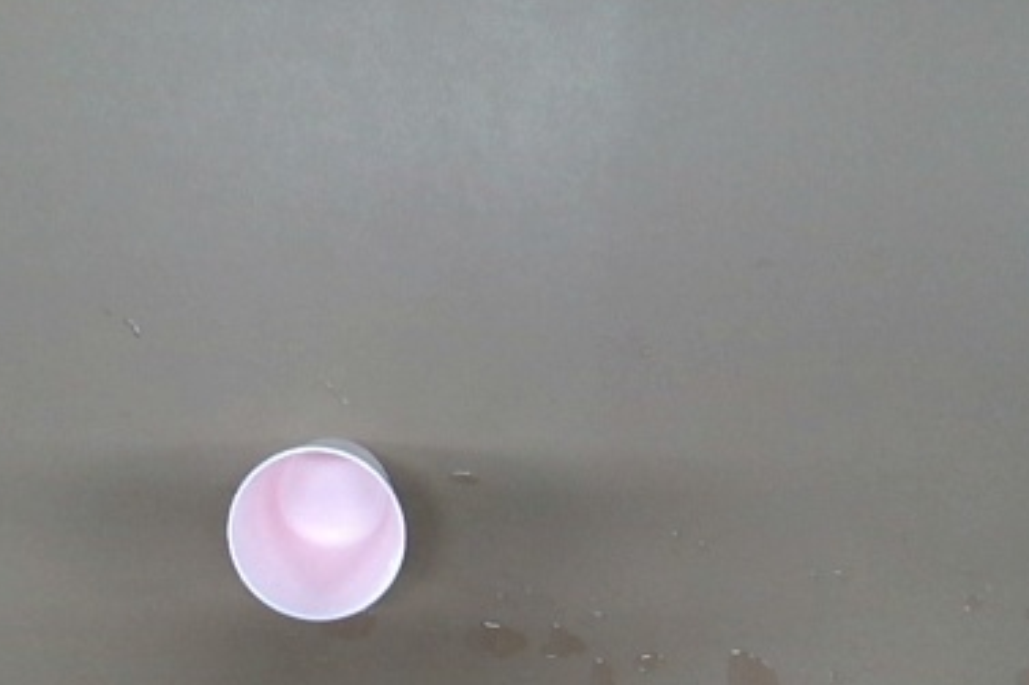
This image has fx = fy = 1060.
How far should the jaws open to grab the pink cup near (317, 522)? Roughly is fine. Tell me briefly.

About 8 cm across.

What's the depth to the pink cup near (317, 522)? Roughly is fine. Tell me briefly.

About 53 cm.

